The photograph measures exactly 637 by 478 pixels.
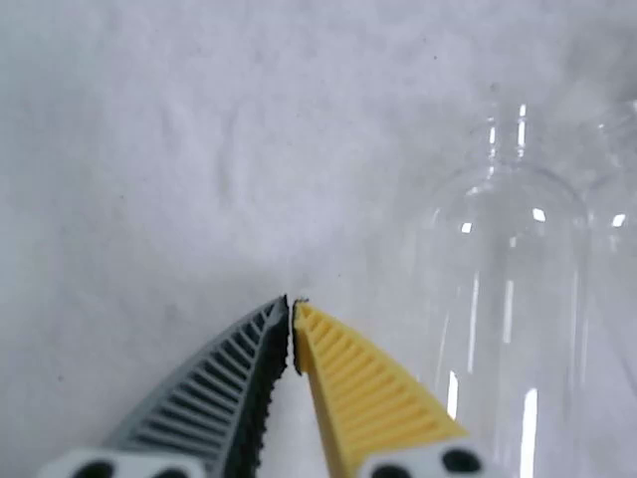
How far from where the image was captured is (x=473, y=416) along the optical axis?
136 millimetres

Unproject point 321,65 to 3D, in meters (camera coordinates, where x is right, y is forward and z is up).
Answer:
(0.001, 0.149, 0.058)

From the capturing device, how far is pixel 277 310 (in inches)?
4.72

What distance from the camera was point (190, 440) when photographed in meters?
0.08

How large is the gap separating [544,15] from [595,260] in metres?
0.08

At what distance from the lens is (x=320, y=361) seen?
0.10 m

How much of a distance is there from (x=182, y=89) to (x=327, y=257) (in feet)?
0.24

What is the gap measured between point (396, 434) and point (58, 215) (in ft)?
0.41

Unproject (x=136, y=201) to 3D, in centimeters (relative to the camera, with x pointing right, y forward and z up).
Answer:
(-5.9, 14.6, 1.2)

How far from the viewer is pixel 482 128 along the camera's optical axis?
0.476ft

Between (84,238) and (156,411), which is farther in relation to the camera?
(84,238)

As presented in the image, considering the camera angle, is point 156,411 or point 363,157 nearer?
point 156,411

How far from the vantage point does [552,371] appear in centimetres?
13.6

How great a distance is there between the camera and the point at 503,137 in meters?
0.14

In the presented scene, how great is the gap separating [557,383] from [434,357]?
3.7cm

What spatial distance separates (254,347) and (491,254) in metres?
0.08

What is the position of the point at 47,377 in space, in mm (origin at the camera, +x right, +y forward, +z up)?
(-86, 141, -43)

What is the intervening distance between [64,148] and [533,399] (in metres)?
0.17

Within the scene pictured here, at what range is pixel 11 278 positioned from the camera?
145mm

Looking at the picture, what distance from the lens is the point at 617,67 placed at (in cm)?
14.6
